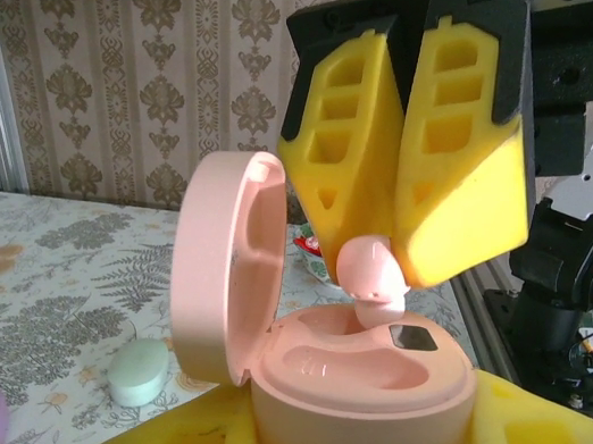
If only the left half of the picture were blacked out, would the mint case located at column 139, row 371 be mostly blacked out too?
Answer:
yes
Suppose a sound pulse were emitted from the camera. Which would it hit later, the earbud located at column 372, row 274 or the lid located at column 224, row 266?
Answer:
the earbud
Want the mint case located at column 139, row 371 farther from the image centre? Push it from which side, left or right?
Answer:
right
To photograph it on a seamless paper sweep, which of the mint case located at column 139, row 371 or the earbud located at column 372, row 274 would need the longer sheet?
Answer:
the mint case
Which should you avoid if you want the larger object, the earbud located at column 372, row 274 or the mint case located at column 139, row 371?
Answer:
the earbud
